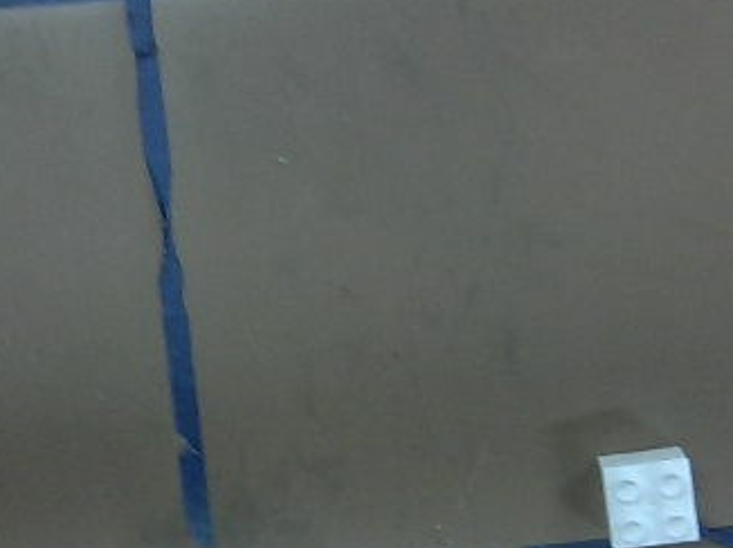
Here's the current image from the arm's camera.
How long would a straight line from the point at 369,508 to the small block at 655,497 be in centimeters?
=> 10.9
For the log: distance between the point at 441,385 and the point at 142,207 in centimeters?
=> 13.3
distance from camera to the point at 698,129 in centimeters?
=> 39.1
What's the as-the-crow-flies distance from the point at 594,75 to the point at 223,513 in centimeters?
=> 22.0
What's the distance to the small block at 655,497 from the camera position in centimeters?
=> 37.9
How far into the scene is the point at 594,75, counting from the camera in centimeters?
=> 39.0
